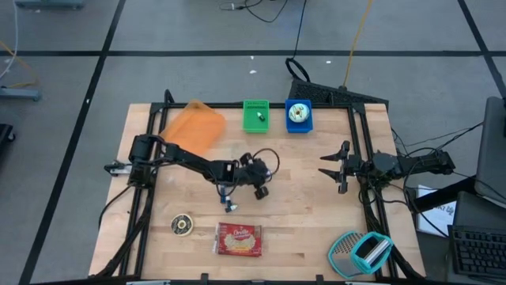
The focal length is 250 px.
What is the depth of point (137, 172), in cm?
84.9
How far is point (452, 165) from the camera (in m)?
0.913
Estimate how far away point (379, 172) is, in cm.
79.5
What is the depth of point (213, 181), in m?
0.817
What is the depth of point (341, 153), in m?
0.870
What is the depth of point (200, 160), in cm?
77.2
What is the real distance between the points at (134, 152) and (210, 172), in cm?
22.8
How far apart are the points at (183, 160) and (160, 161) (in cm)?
6.2
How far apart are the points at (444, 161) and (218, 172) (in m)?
0.772
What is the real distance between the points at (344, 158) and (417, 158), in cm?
24.5
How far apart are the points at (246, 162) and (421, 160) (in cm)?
61.1
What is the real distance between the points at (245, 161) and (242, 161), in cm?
1.8
